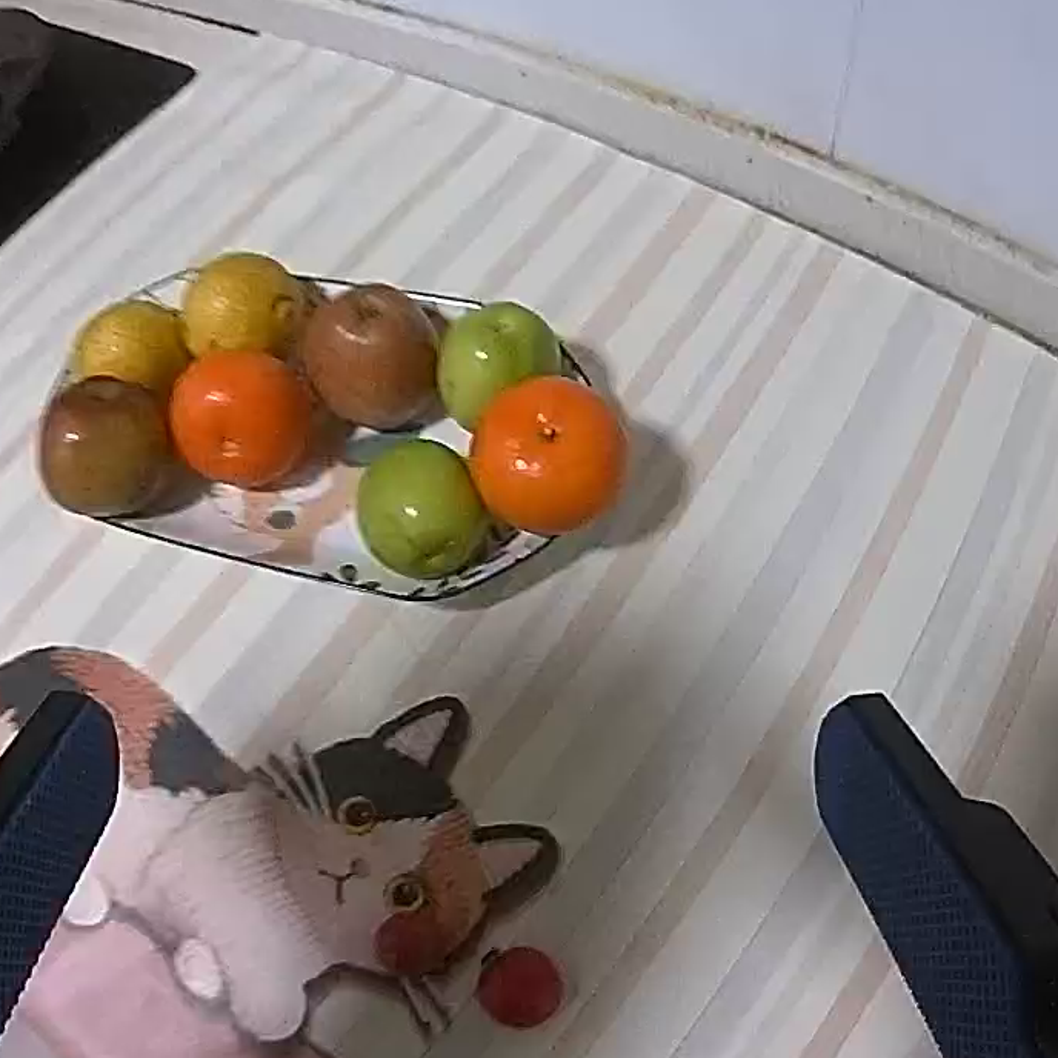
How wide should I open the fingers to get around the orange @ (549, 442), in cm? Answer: About 6.0 centimeters.
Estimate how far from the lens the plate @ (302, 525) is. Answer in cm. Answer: About 43.5 centimeters.
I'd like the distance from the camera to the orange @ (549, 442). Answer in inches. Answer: About 14.3 inches.
